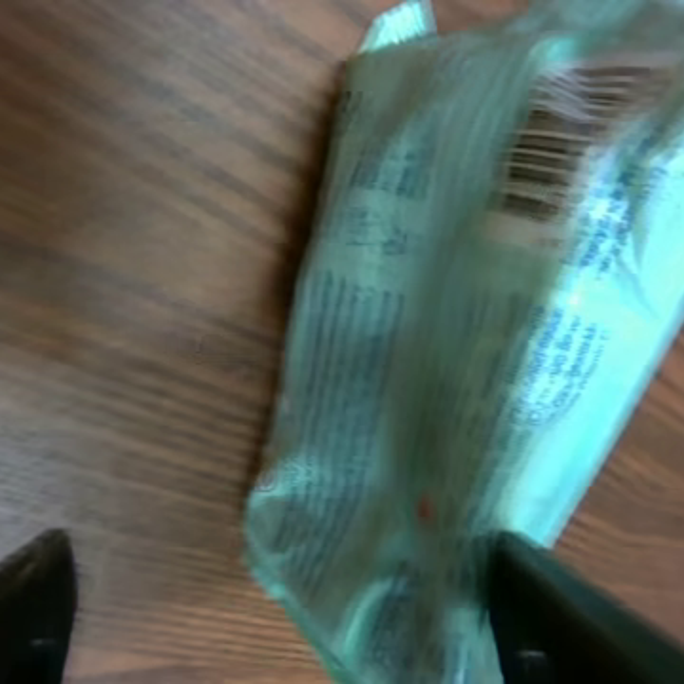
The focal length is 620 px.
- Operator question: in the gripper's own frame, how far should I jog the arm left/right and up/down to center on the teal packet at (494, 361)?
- Right: 3.1 cm; up: 3.1 cm.
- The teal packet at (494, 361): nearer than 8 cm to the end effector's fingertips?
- Yes.
